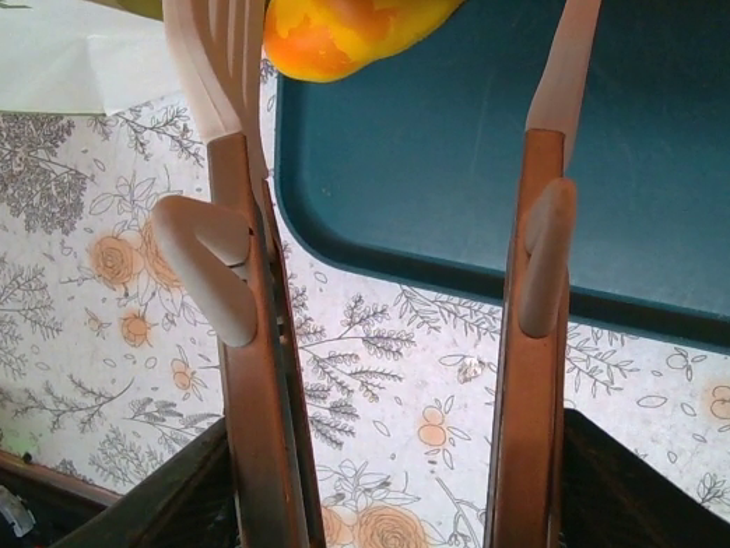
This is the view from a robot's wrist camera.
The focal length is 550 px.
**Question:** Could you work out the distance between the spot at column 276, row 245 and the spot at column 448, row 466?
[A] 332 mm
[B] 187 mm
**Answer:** [B]

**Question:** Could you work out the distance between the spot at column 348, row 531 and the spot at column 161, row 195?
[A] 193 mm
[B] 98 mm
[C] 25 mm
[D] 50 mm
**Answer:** [A]

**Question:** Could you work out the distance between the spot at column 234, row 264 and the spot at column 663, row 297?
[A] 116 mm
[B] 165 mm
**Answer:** [B]

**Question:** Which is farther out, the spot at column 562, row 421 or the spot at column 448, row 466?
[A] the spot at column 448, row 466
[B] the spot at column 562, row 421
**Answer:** [A]

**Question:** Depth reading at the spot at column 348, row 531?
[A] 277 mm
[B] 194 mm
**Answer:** [A]

